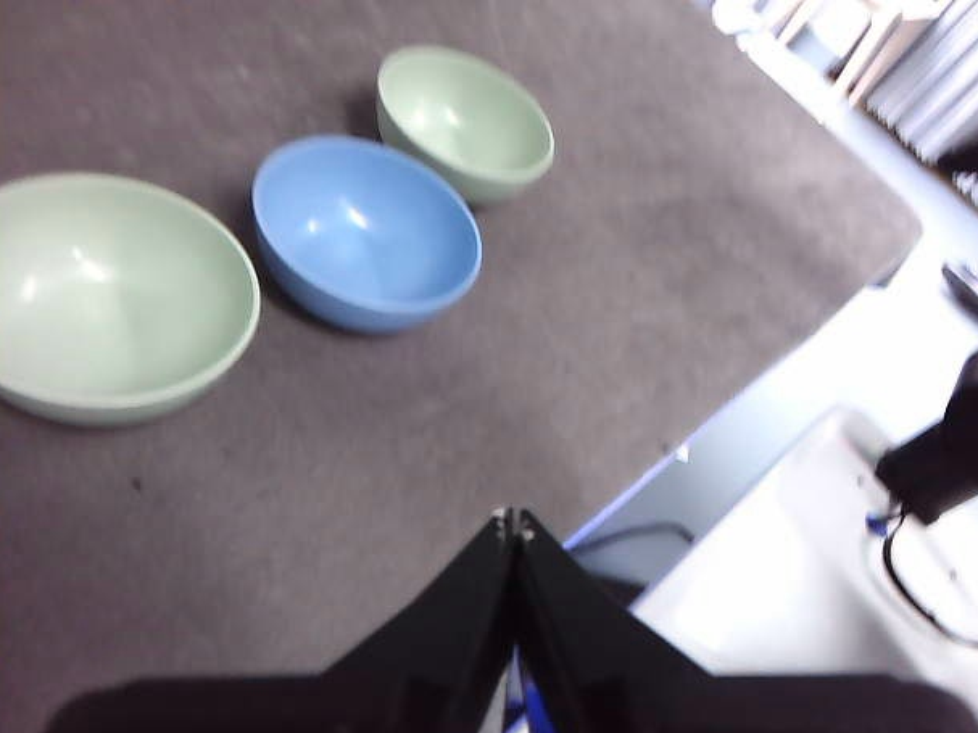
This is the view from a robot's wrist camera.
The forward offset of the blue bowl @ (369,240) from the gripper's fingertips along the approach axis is 37.6 centimetres.
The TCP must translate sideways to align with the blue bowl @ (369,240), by 9.5 centimetres left.
